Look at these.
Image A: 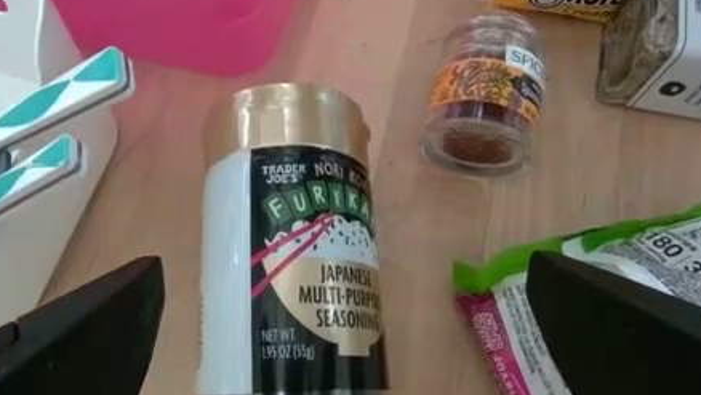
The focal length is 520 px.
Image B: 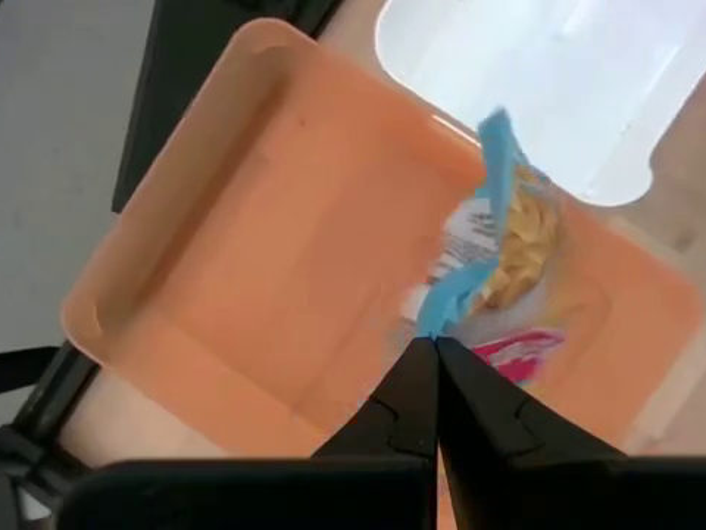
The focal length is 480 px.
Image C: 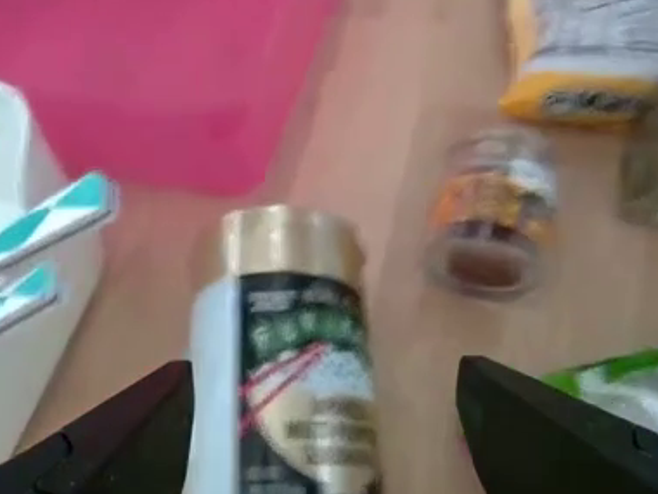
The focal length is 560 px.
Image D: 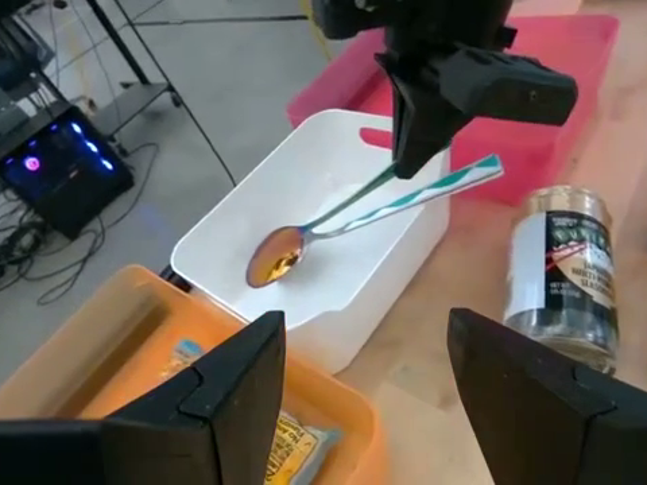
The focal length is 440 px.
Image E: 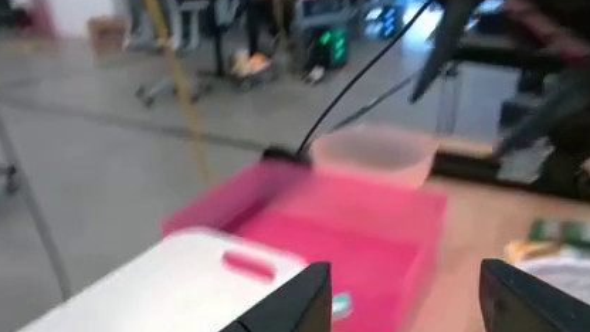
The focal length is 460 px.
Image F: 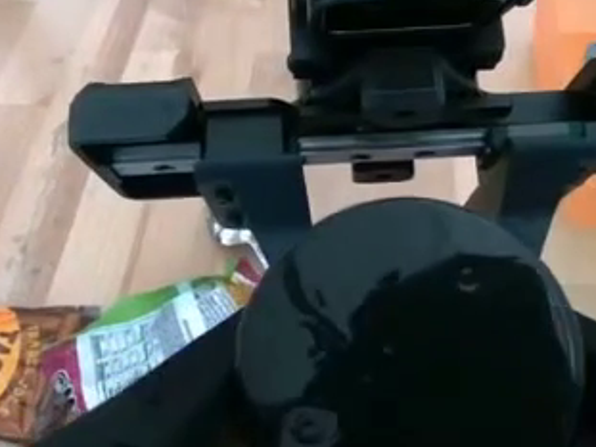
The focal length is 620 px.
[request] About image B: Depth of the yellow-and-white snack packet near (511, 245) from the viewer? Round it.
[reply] Close to 0.11 m.
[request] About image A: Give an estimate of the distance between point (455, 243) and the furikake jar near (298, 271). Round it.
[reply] 0.08 m or so.
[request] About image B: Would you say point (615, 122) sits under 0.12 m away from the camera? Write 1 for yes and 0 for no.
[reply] 0
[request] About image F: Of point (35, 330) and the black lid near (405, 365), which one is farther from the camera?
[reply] Farther: point (35, 330)
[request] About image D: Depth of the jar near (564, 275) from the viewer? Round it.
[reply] The jar near (564, 275) sits about 0.24 m away.
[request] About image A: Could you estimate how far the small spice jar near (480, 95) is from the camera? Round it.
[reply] Its depth is about 0.19 m.
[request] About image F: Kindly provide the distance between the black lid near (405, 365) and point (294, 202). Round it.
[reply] I get 0.10 m.
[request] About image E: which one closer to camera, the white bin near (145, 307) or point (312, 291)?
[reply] Point (312, 291) sits closer.
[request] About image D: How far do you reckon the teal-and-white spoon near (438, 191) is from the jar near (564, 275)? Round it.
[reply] Around 0.09 m.
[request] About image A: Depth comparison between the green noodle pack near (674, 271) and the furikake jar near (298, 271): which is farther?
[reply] The farther one is the green noodle pack.
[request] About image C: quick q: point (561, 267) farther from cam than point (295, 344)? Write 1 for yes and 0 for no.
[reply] 1
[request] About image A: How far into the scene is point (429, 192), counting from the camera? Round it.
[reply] Roughly 0.22 m from the viewpoint.
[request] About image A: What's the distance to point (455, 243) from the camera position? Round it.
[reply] It's about 0.21 m away.
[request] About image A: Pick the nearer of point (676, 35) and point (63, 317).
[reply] It's point (63, 317).
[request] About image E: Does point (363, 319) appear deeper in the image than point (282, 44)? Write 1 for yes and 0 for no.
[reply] 0
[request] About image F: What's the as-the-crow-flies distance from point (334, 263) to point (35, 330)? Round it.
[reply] Just about 0.30 m.
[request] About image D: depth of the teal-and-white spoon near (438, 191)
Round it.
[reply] It's 0.29 m away.
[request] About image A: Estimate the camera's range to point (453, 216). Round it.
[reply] Estimated at 0.21 m.
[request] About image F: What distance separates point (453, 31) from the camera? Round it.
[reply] Somewhere near 0.16 m.
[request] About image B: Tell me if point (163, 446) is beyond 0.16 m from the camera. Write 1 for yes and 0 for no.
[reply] 1
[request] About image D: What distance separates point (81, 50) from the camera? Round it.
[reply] Close to 3.68 m.
